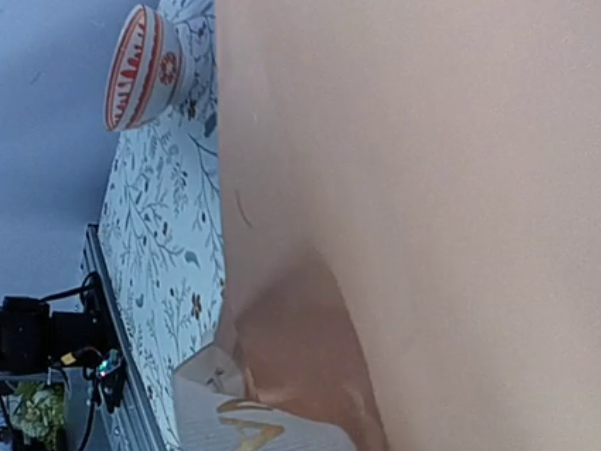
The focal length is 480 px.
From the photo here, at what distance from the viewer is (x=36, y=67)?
560 millimetres

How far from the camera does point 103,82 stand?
0.618 m

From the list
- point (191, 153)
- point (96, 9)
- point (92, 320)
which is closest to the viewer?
point (191, 153)

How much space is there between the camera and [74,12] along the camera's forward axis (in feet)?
1.808

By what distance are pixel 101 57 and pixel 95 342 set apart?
382 mm

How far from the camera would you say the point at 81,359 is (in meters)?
0.494

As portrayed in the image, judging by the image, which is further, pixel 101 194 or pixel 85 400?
pixel 101 194

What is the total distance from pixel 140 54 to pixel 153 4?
31.9 centimetres

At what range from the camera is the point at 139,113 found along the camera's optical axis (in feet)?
1.186

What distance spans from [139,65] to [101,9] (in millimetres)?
316

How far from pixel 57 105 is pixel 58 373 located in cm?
47.6

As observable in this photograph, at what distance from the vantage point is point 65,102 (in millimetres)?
604

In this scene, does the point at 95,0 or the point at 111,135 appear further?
the point at 111,135

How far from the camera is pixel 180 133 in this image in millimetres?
403

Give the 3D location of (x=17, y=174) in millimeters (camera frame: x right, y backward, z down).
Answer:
(-408, -614, -75)

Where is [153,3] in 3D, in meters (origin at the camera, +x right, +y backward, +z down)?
(-0.199, -0.598, -0.308)

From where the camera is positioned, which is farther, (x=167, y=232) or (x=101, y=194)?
(x=101, y=194)

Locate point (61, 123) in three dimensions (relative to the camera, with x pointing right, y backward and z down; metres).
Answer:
(-0.336, -0.615, -0.146)

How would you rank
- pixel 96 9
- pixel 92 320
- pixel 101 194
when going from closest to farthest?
pixel 92 320, pixel 96 9, pixel 101 194

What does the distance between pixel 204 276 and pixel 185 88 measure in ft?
0.543

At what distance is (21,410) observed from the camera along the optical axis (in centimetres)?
79.7

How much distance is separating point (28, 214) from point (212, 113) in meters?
0.459

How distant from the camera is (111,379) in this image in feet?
1.566
